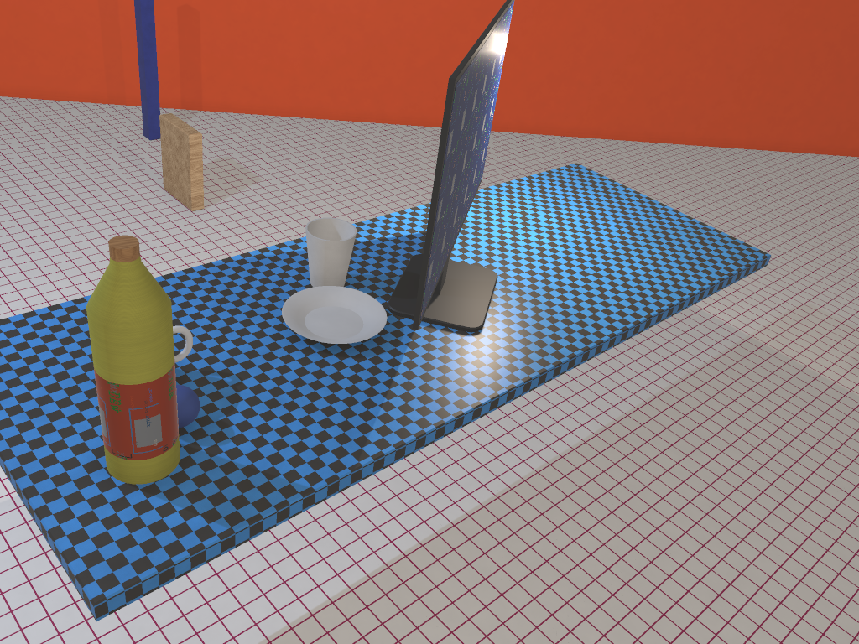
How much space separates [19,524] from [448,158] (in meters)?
1.22

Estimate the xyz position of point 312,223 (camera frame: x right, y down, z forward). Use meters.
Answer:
(-0.203, -0.171, 1.364)

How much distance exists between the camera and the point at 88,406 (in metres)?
1.06

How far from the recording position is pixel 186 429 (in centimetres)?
104.9

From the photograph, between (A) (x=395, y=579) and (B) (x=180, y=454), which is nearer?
(B) (x=180, y=454)

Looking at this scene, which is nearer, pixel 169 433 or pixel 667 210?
pixel 169 433

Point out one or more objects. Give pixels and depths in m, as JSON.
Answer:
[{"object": "plate", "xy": [334, 314], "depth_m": 1.316}, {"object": "monitor", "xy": [456, 194], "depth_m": 1.216}]

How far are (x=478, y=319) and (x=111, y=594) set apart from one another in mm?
731

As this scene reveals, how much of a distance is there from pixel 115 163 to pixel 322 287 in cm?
210.0

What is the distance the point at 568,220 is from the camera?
69.36 inches

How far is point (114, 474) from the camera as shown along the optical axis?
3.147ft

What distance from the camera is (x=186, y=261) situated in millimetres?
2553

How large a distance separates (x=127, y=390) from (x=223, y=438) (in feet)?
0.64

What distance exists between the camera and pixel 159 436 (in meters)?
0.94

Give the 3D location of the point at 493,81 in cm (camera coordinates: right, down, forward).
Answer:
(11.3, -42.1, 138.1)

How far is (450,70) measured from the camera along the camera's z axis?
12.347ft

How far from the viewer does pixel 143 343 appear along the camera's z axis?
852 millimetres

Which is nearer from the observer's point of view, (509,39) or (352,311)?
(352,311)
